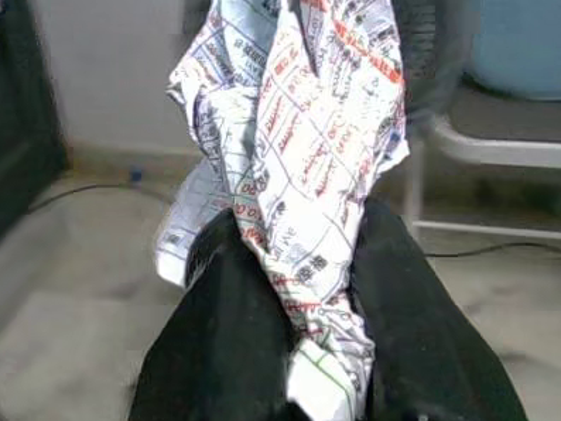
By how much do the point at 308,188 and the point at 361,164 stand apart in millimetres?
10

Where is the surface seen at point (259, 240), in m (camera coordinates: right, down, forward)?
(-0.002, 0.003, 0.066)

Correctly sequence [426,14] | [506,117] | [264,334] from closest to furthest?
[264,334] → [426,14] → [506,117]

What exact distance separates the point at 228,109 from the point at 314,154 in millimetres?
15

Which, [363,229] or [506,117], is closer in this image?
[363,229]

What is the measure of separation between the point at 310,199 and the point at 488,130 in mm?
939

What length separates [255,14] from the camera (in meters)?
0.088

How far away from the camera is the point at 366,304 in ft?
0.209

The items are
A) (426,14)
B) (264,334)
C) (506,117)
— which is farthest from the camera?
(506,117)

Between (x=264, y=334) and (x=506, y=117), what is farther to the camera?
(x=506, y=117)

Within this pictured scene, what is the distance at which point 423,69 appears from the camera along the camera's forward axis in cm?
50.6

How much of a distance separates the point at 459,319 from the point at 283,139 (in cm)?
2.9

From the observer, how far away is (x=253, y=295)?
2.43 inches

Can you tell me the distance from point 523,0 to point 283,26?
3.477 ft

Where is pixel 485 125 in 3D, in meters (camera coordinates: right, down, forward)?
(0.335, -0.140, 0.955)

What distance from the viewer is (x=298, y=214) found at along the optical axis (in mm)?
67

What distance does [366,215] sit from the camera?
7.5cm

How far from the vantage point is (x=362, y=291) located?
6.5cm

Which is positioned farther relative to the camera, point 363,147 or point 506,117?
point 506,117

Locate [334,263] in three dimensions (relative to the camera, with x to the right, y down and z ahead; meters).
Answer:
(0.006, 0.006, 0.066)

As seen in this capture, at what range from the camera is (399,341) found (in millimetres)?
60

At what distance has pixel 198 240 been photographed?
0.243 feet

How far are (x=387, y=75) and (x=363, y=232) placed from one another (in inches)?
1.09
